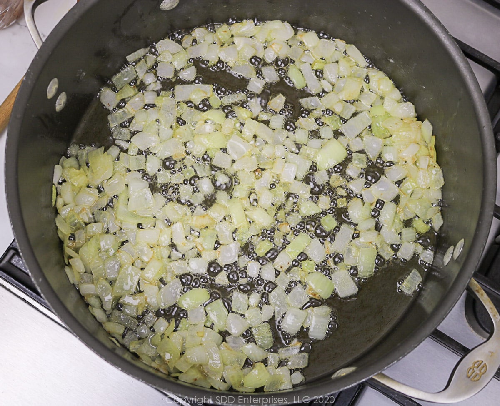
What's the depth to the translucent onion cube at <193, 298>? Round it. Write numbers in words.
=> Thirty-nine centimetres.
gripper aperture needed for the translucent onion cube at <193, 298>? Round it. Write numbers in words.
=> One centimetre.
What is the maximum extent of the translucent onion cube at <193, 298>? Round it. Write numbers in words.
=> Two centimetres.
